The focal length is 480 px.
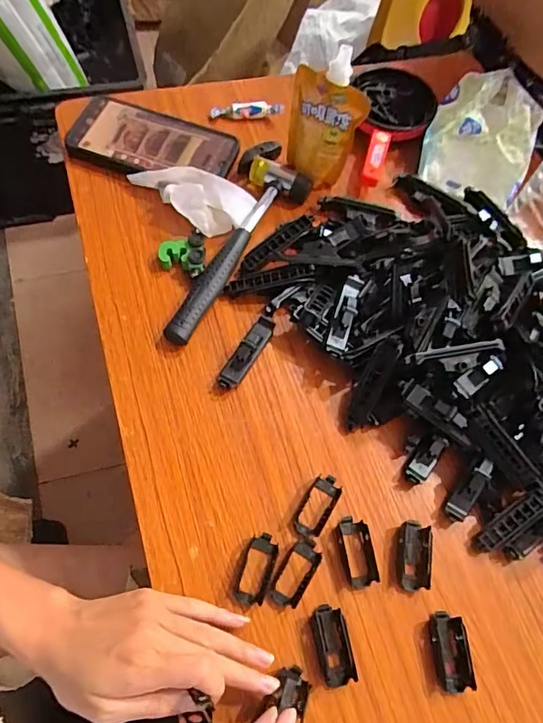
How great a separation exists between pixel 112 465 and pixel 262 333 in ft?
2.226

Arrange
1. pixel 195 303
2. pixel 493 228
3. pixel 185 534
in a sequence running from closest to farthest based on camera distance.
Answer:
1. pixel 185 534
2. pixel 195 303
3. pixel 493 228

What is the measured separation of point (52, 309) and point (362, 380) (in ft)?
3.238

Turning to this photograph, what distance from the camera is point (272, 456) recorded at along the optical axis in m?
0.377

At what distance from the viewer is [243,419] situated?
388mm

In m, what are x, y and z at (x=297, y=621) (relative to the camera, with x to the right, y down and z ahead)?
(0.018, 0.185, 0.319)

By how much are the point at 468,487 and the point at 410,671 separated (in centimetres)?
13.9

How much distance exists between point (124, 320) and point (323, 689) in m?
0.326

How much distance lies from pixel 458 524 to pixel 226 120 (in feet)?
1.541

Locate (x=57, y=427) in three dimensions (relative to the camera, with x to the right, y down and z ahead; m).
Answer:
(-0.472, 0.151, 1.006)

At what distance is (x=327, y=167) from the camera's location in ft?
1.656

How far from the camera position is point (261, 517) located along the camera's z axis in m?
0.351

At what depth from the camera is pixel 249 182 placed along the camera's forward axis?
0.509m

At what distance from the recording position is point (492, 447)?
371 mm

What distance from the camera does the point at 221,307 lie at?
0.440 m

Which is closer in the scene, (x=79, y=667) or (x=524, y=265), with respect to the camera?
(x=79, y=667)

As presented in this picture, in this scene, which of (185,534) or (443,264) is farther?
(443,264)

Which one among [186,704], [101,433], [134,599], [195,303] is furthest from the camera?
[101,433]

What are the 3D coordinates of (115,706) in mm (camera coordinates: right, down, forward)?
(-90, 200, 246)

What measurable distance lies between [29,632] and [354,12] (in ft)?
5.369

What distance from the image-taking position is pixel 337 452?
1.263 ft

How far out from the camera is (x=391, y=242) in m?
0.443

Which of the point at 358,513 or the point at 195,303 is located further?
the point at 195,303
